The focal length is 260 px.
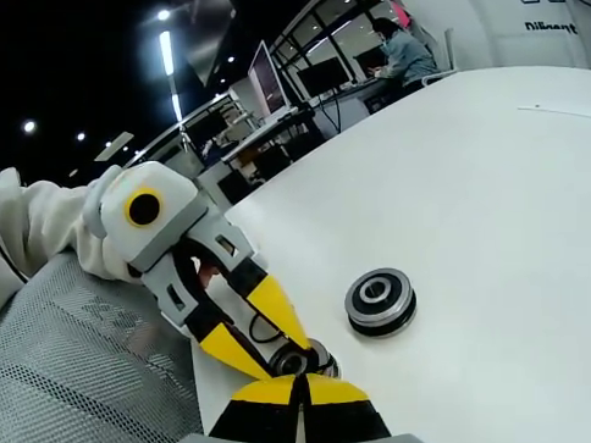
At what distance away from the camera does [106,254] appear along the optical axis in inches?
9.29

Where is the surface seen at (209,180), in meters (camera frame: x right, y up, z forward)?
(-1.276, 0.643, 3.695)

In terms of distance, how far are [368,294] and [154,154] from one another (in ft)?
18.085

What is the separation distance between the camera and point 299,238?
0.292 metres

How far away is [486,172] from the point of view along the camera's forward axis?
0.203 metres

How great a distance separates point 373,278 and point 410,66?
82.57 inches

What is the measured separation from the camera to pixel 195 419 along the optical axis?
172 mm

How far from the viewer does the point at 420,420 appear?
0.081 m

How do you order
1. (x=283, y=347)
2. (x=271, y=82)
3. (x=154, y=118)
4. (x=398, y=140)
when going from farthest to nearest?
1. (x=154, y=118)
2. (x=271, y=82)
3. (x=398, y=140)
4. (x=283, y=347)

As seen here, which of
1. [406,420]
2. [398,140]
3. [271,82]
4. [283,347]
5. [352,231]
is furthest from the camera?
[271,82]

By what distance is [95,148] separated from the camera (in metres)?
3.537

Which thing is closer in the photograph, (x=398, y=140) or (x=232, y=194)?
(x=398, y=140)

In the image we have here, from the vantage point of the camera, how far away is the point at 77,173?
3.565 meters

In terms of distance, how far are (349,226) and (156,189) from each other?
0.595 feet

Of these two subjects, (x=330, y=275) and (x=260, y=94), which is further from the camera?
(x=260, y=94)

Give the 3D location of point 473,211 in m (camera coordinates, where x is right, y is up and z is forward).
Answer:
(0.143, 0.012, 0.174)

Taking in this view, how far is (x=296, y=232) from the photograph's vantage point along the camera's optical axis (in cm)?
31.2

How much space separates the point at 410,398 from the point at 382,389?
0.054 feet

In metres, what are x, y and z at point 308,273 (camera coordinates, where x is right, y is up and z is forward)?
(0.012, -0.047, 0.227)

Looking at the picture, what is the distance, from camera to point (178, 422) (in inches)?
6.13

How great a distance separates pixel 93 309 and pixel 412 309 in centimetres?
28.4

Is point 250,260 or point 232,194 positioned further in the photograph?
point 232,194

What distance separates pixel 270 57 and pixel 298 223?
60.2 centimetres
